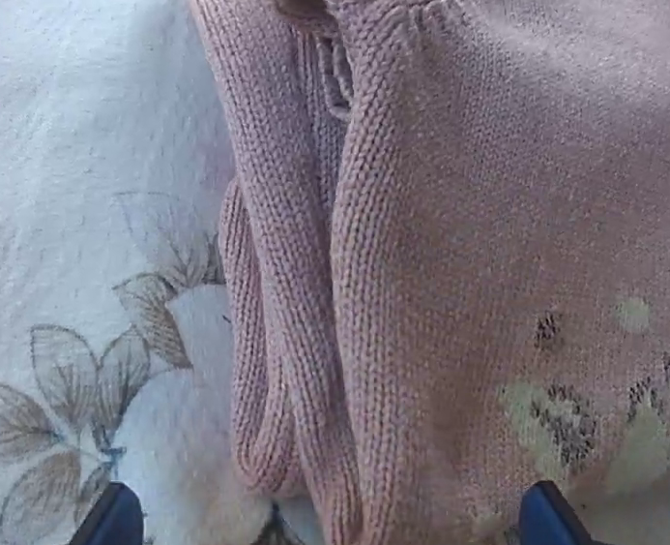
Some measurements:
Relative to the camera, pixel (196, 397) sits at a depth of 6.1 inches.
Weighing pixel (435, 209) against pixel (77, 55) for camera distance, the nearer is pixel (435, 209).
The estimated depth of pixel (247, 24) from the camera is 5.7 inches.
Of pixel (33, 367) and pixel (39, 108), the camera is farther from pixel (39, 108).
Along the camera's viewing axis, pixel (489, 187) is 5.9 inches out.
